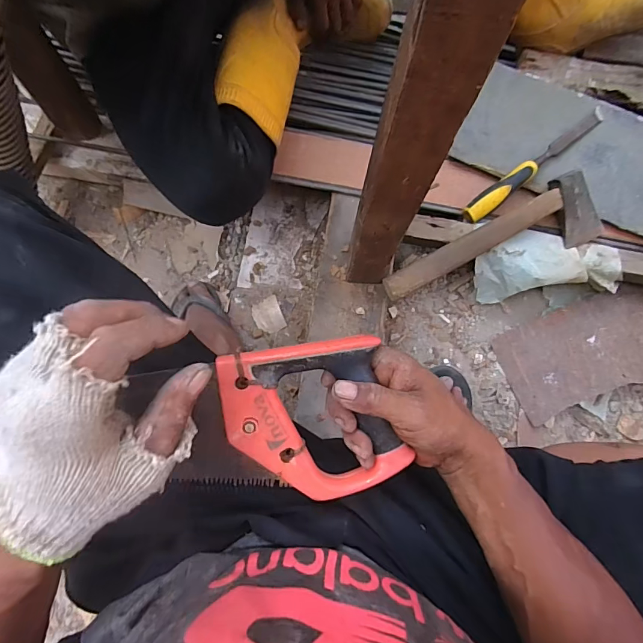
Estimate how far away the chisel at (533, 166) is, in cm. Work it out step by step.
Edges: (464, 220), (599, 110)
Actual span ≈ 26.3 cm
Apparent span = sqrt((599 - 464)^2 + (220 - 110)^2) = 174 px
Focal length ≈ 420 px
Distance from the camera = focal length * actual span / apparent span = 420 * 26.3 / 174 = 63.5 cm
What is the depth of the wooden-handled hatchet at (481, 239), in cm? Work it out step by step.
Edges: (389, 300), (592, 198)
Actual span ≈ 33.9 cm
Apparent span = sqrt((592 - 389)^2 + (300 - 198)^2) = 227 px
Distance from the camera = focal length * actual span / apparent span = 420 * 33.9 / 227 = 62.7 cm
